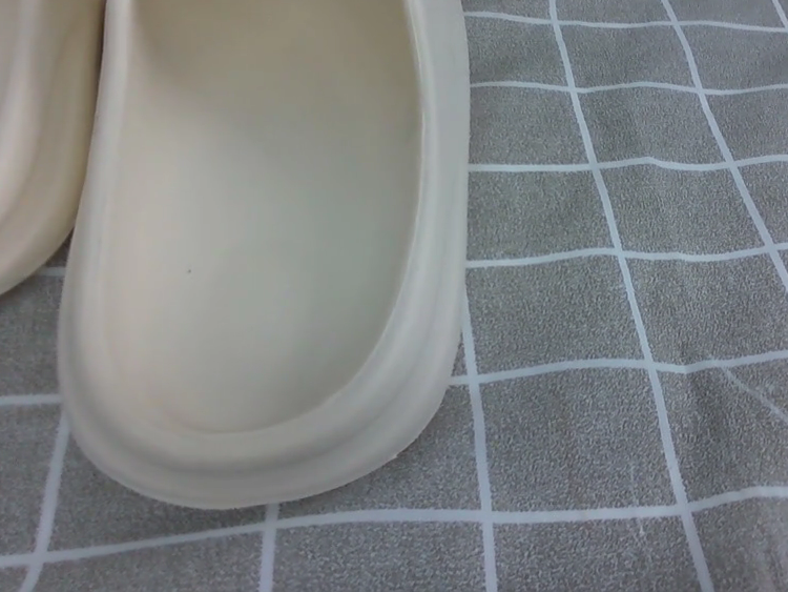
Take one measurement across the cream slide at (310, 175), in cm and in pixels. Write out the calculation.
Physical size ~ 9.1 cm
Edge pixels: (90, 156), (466, 190)
Apparent size = sqrt((466 - 90)**2 + (190 - 156)**2) = 378 px
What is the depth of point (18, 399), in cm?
21.5
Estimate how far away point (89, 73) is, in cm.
25.5
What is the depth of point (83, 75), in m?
0.251
